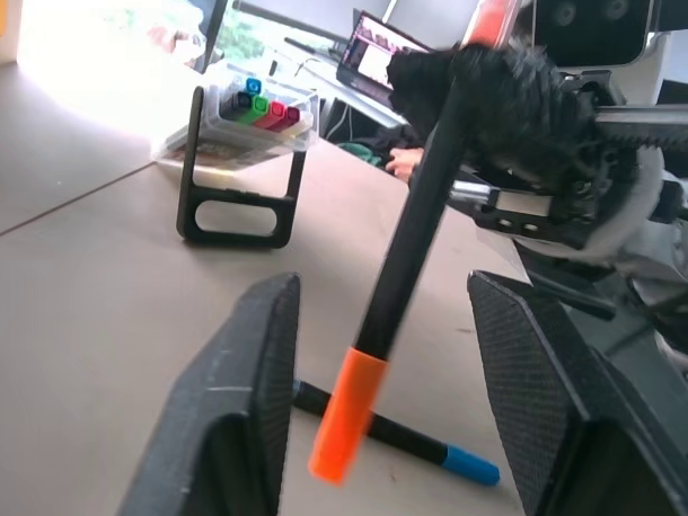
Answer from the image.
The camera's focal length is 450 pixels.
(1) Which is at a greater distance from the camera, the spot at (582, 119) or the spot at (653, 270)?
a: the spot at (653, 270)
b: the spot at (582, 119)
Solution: a
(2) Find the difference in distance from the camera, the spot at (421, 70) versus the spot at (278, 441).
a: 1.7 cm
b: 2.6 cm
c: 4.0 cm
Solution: c
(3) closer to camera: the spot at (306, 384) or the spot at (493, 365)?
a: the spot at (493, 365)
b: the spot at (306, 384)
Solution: a
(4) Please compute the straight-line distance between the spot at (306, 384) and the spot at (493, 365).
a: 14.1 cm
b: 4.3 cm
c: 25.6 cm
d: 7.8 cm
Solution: a
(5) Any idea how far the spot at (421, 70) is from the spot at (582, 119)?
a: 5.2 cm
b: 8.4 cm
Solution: a
